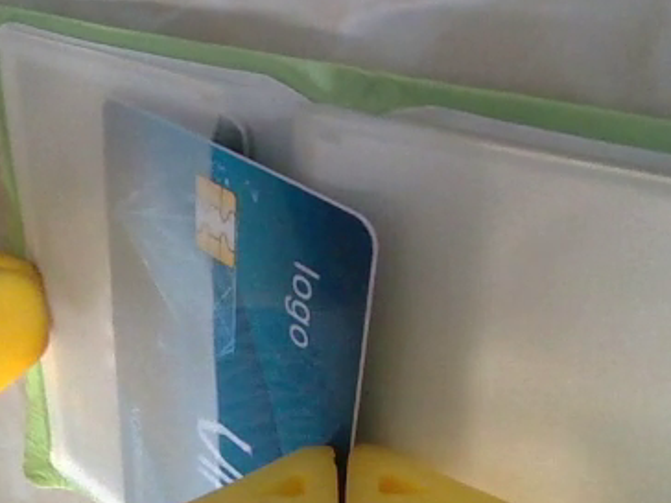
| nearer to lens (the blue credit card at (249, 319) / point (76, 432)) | the blue credit card at (249, 319) |
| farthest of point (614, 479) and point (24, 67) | point (24, 67) |
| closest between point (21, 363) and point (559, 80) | point (559, 80) |
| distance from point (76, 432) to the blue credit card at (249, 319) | 70 millimeters |
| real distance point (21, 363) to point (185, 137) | 59 millimeters |
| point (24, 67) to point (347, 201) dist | 75 millimeters |
